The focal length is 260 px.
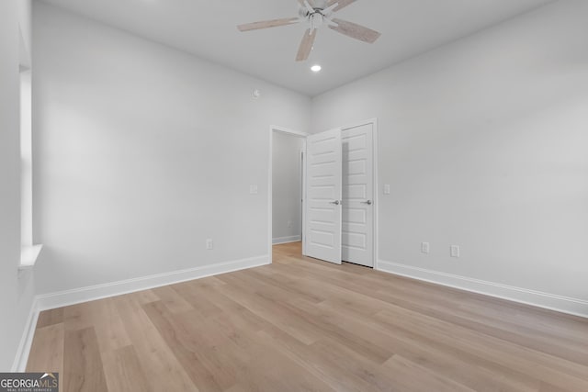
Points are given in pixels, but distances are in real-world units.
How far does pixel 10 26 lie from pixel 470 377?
10.8 feet

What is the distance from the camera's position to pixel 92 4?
242cm

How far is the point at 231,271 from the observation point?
3.59 meters

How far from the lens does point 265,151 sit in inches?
159

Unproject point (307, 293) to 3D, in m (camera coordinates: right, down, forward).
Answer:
(0.14, 1.06, 2.78)

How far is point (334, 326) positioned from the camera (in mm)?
2059

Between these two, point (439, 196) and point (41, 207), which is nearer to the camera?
point (41, 207)

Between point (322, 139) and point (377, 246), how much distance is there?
6.39ft

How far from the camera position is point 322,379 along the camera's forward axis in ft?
4.79

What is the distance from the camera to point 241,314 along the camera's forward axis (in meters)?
2.27

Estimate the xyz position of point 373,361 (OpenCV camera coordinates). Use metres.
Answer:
(0.50, 1.05, 1.62)

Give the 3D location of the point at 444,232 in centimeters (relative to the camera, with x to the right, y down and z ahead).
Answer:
(181, 44, 308)

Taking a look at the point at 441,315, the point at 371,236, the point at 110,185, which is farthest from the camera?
the point at 371,236

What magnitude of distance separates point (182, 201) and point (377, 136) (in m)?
2.84

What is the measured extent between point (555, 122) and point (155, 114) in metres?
4.12

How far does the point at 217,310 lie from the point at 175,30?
9.79ft

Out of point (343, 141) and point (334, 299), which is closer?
point (334, 299)

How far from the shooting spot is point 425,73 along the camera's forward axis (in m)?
3.26

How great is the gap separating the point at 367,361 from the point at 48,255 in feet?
9.51

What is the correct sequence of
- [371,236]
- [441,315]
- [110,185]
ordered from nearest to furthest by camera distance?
[441,315]
[110,185]
[371,236]

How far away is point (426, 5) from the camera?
2416 mm

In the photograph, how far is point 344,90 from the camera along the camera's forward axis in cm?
420
